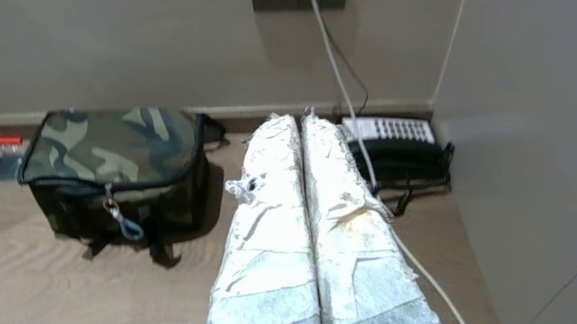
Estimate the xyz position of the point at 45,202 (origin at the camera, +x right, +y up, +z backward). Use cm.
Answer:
(-45.1, -7.6, -79.0)

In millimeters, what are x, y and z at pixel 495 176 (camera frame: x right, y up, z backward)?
(344, -24, -760)

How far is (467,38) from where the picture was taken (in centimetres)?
84.1

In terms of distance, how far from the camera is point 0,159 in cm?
99.5

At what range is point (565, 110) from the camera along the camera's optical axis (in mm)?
573

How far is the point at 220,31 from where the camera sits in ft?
2.83

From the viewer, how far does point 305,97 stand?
1.00 m

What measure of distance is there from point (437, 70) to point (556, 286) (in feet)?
1.69

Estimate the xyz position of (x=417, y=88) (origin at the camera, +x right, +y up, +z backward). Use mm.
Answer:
(284, 164, -1002)

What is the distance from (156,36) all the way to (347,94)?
0.43 meters

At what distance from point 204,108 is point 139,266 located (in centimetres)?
38.0

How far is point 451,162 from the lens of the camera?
941 millimetres

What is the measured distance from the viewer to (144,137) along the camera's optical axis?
2.677ft

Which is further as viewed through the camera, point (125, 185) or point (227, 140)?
point (227, 140)

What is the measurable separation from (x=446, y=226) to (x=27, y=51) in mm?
917

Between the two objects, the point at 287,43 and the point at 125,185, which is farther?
the point at 287,43

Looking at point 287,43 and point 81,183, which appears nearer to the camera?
point 81,183

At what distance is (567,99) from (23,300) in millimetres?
919

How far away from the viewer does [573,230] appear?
0.57 metres

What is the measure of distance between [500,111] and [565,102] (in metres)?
0.16

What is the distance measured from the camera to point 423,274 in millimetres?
818
